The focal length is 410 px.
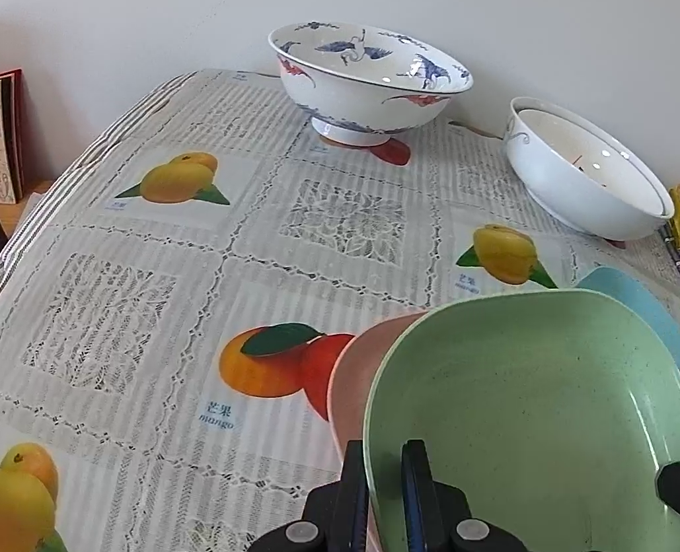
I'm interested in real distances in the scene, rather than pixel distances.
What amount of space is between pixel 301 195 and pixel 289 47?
0.560 ft

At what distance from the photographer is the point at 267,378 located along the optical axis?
19.4 cm

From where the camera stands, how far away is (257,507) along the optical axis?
0.151 meters

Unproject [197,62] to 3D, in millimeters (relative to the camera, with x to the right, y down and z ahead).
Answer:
(-180, -271, 435)

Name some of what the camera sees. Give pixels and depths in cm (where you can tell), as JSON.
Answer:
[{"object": "pink plate", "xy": [354, 367], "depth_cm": 17.5}, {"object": "fruit-print tablecloth", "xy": [126, 314], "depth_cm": 20.3}, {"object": "blue plate", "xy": [648, 308], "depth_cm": 26.2}, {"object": "blue-patterned bowl", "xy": [367, 80]}, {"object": "green plate", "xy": [536, 420], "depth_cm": 14.2}]

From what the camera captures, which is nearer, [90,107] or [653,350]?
[653,350]

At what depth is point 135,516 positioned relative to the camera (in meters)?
0.137

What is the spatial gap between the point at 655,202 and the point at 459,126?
0.233 metres

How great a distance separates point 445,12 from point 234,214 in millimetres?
326

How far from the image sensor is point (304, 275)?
24.0cm

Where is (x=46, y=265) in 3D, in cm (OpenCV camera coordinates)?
(-19.1, -1.7, 21.5)

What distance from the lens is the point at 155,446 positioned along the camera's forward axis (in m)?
0.160

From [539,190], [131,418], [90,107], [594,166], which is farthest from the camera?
[90,107]

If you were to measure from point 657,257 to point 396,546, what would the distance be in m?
0.450

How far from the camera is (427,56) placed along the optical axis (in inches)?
14.62

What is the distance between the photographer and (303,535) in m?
0.068

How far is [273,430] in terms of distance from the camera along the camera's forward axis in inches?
6.95

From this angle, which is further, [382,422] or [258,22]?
[258,22]
